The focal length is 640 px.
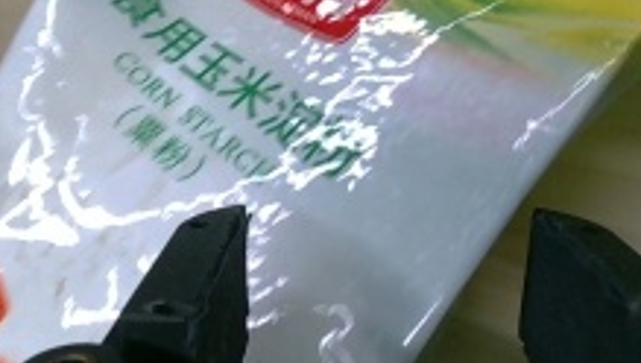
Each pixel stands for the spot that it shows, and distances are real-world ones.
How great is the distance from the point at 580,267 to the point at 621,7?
63 mm

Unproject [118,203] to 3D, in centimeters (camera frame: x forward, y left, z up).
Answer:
(12.4, 3.9, -0.4)

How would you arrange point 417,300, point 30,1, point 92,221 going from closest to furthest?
point 417,300, point 92,221, point 30,1

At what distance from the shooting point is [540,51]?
0.098 meters

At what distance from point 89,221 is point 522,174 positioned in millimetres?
80

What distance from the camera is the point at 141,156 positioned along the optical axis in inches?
5.04

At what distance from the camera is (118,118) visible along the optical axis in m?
0.133

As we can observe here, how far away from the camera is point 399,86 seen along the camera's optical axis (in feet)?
0.340

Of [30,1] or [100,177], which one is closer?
[100,177]

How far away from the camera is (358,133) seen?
0.103m

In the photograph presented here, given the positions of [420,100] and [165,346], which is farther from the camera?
[420,100]

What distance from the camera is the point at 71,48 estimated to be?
14.0 centimetres

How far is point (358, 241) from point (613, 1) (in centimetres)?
6.8

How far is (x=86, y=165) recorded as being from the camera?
0.128 m

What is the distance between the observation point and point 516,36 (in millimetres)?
100

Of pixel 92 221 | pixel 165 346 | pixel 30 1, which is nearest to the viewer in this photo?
pixel 165 346

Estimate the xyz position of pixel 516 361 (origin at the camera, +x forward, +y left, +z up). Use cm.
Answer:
(12.6, -3.9, -3.6)

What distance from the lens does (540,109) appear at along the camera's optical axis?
0.096 meters

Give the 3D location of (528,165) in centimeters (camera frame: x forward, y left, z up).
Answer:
(9.4, -3.1, 0.2)

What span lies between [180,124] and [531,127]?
70mm

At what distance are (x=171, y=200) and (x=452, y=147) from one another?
0.047 metres

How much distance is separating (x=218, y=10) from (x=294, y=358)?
3.00 inches
